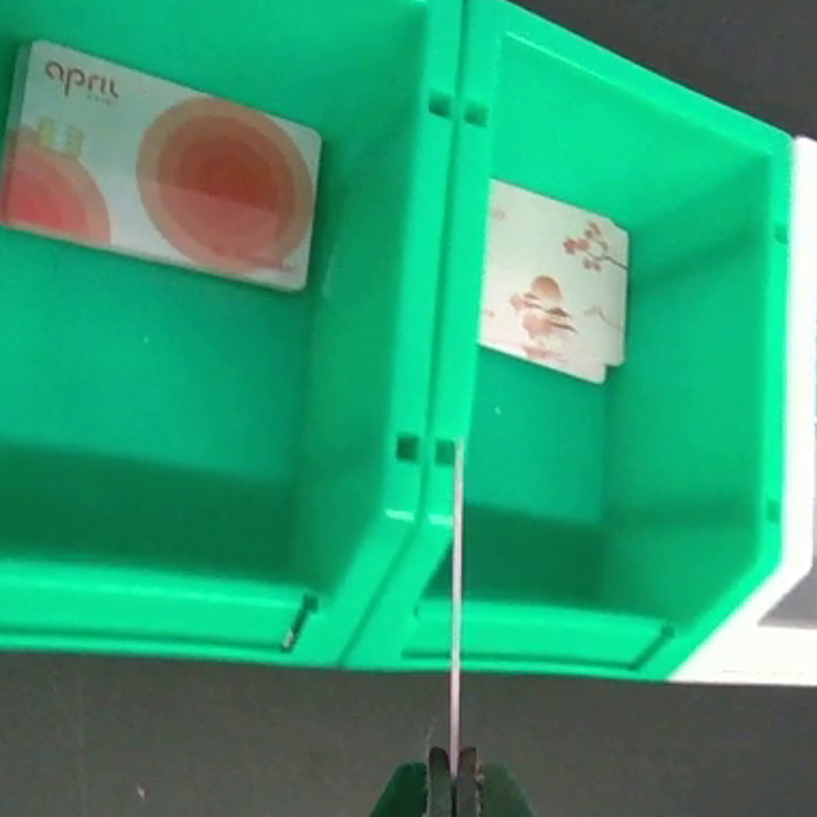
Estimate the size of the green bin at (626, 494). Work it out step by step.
Actual size ≈ 18.1 cm
Edge pixels: (552, 671), (659, 79)
Apparent size = √((659 - 552)² + (671 - 79)²) = 602 px
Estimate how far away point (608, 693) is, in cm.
31.9
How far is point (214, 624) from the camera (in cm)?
21.9
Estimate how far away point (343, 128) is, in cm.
26.4
